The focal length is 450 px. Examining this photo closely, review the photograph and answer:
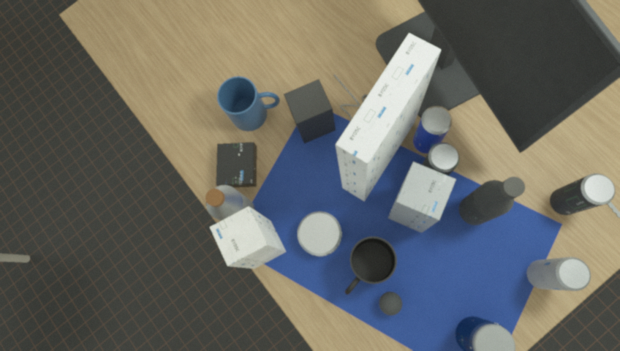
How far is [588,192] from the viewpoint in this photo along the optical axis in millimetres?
737

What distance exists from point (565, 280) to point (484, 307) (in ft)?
0.559

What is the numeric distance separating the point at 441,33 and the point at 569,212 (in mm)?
404

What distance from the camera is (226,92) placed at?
910 mm

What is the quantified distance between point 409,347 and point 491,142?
0.431m

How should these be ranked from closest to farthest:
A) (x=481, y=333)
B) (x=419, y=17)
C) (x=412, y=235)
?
(x=481, y=333), (x=412, y=235), (x=419, y=17)

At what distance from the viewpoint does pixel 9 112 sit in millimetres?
1927

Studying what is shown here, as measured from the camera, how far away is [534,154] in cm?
89.3

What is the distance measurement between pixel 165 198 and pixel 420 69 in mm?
1369

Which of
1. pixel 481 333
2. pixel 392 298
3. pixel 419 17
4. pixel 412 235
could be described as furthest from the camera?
pixel 419 17

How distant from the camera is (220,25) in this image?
1.030m

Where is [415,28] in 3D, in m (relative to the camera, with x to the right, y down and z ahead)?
(0.227, -0.317, 0.968)

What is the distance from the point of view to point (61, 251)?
1.764 meters

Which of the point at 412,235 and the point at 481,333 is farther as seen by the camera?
the point at 412,235

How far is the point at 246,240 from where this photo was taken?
715 millimetres

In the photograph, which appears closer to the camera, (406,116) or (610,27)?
(406,116)

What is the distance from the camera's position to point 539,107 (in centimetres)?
65.2

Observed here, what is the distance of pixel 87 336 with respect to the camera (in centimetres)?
168.1

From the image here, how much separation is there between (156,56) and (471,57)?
0.680 meters

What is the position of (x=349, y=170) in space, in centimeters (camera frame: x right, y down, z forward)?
(6.3, -0.9, 71.3)

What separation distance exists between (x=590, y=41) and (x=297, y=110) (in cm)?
47.0

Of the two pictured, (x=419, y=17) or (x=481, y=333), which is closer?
(x=481, y=333)

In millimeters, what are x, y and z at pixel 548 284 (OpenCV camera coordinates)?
(403, 184, 760)
